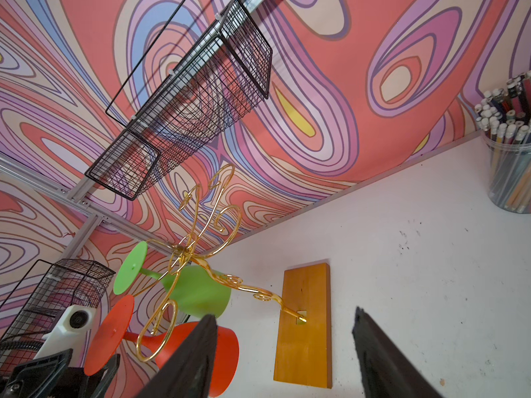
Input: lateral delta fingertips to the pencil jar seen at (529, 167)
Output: 13.1 inches to the right.
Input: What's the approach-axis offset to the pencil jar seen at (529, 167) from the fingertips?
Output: ~8.5 inches.
